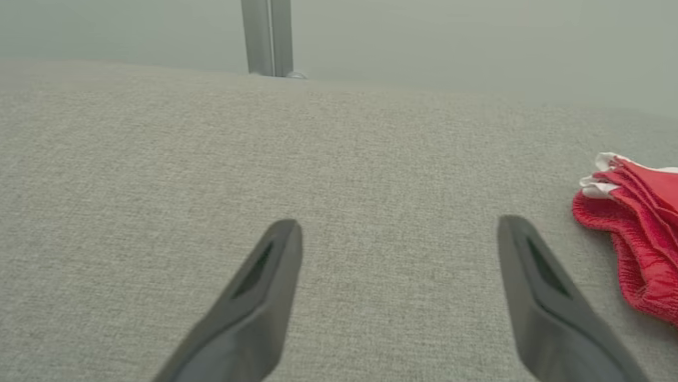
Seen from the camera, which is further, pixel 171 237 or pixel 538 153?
pixel 538 153

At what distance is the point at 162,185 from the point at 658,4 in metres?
0.72

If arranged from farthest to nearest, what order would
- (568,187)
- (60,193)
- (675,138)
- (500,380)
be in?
(675,138) → (568,187) → (60,193) → (500,380)

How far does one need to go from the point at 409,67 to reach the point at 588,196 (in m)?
0.54

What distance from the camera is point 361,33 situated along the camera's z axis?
0.77 meters

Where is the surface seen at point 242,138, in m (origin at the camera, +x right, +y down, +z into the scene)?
(-0.067, -0.037, 0.356)

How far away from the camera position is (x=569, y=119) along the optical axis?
42.3 cm

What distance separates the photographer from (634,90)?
2.446 feet

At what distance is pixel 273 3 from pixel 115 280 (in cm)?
61.0

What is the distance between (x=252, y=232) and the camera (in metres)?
0.28

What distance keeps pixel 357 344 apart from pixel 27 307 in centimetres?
15.1

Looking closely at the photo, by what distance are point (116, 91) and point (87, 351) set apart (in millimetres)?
267

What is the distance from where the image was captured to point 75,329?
225 mm

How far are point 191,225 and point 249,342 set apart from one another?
0.21 metres

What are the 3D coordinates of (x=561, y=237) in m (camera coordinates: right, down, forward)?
(0.131, 0.028, 0.279)

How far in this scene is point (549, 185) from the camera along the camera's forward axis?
324 millimetres

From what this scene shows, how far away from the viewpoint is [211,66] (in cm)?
82.1

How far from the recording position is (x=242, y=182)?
0.31m

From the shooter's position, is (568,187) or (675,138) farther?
(675,138)

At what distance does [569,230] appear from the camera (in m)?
0.28

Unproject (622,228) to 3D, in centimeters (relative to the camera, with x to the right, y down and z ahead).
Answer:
(15.1, 2.0, 25.0)

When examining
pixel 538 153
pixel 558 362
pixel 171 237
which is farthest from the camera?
pixel 538 153
